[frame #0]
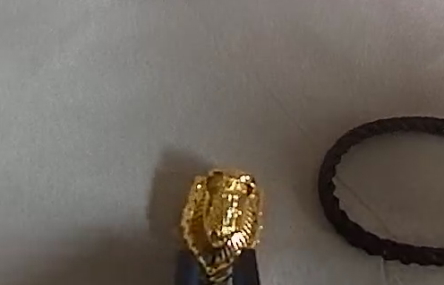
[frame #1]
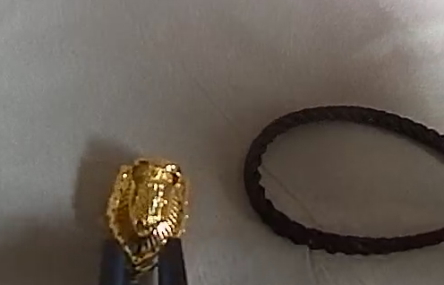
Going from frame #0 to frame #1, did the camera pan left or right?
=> right
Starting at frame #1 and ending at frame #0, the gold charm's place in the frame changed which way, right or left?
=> right
